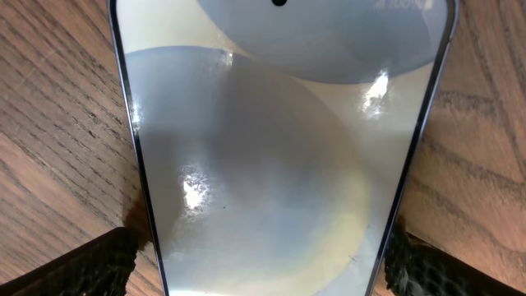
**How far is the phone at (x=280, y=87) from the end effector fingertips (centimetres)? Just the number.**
6

